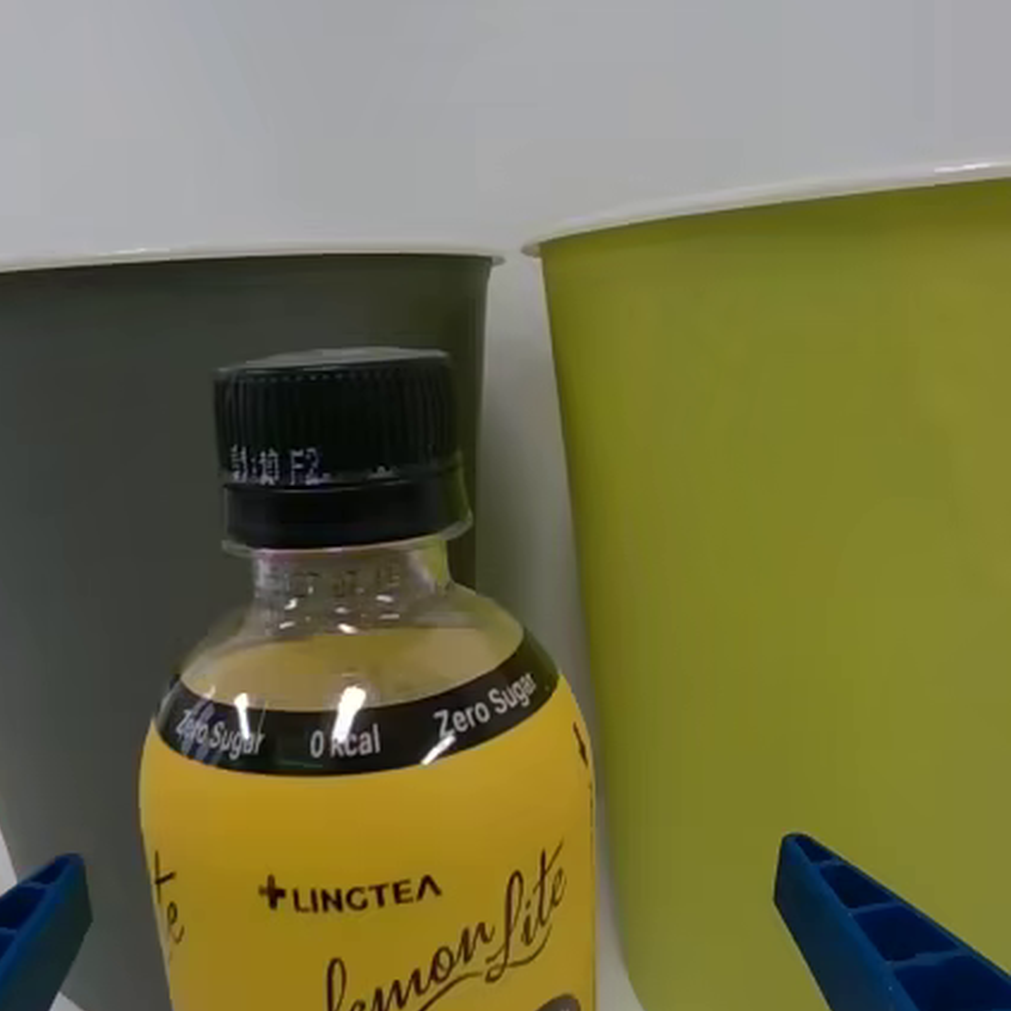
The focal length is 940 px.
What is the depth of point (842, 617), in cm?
19.4
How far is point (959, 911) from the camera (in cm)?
21.3
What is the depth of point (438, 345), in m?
0.249
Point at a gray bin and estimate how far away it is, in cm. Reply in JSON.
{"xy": [53, 488], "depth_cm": 22.0}
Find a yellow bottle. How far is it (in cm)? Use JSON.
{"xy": [371, 844], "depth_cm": 10.5}
